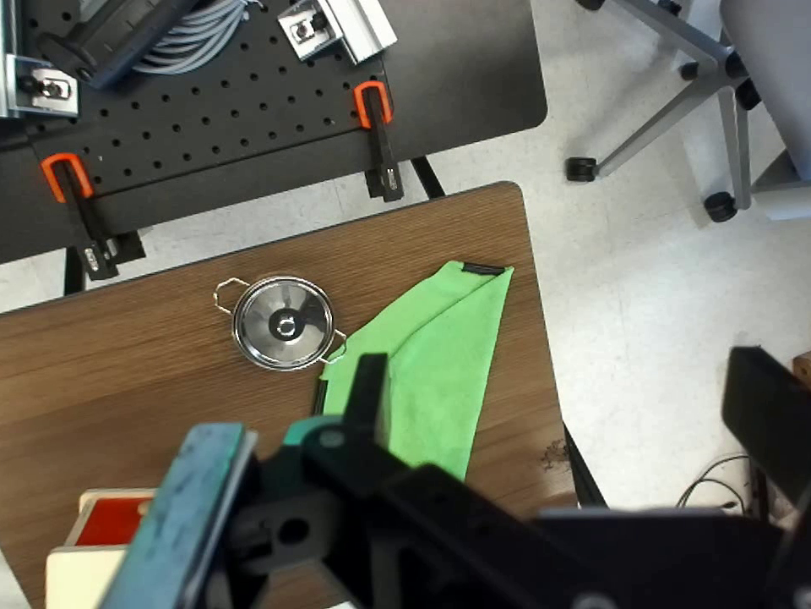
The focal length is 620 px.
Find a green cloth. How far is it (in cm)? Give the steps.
Position in the image: (434, 328)
Endpoints: (347, 341), (487, 373)
Size in the image = sqrt((487 - 347)^2 + (373 - 341)^2) = 144 px
Actual size ≈ 16.2 cm
Depth = focal length * actual size / size in the image = 620 * 16.2 / 144 = 69.8 cm
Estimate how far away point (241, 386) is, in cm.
66.5
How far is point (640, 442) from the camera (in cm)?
160.0
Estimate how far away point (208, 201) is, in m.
0.570
